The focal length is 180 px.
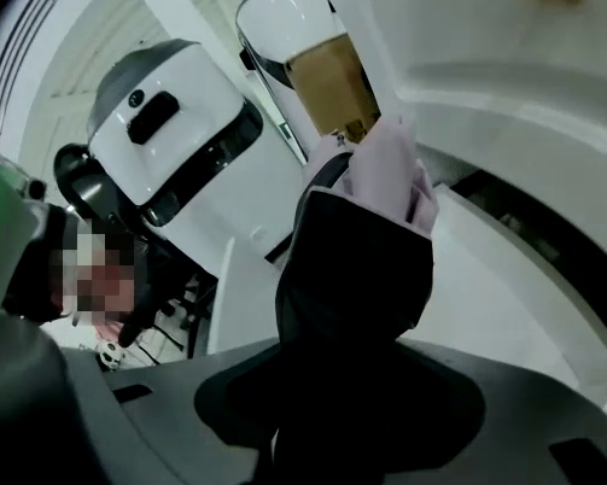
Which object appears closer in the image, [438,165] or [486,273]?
[486,273]

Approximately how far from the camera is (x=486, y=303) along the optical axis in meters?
0.146

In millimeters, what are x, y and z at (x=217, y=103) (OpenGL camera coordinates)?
(-281, 426, -475)

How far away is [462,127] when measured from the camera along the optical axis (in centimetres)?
9.0

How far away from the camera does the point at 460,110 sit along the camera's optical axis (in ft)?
0.273

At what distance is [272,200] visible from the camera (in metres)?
0.673

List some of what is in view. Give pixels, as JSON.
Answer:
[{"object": "person", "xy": [82, 279]}]

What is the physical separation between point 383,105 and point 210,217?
0.609 metres

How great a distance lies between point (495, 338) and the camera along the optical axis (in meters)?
0.119

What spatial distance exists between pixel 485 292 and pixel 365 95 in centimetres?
36.3

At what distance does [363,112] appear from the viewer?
282mm

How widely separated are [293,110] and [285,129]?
0.274 ft

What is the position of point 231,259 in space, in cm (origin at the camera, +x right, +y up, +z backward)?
(-9.7, -2.3, -24.2)

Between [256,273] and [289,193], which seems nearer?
[256,273]

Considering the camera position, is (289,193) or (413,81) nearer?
(413,81)

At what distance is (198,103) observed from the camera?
453 mm

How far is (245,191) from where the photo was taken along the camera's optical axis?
2.026ft

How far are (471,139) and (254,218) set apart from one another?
656 millimetres
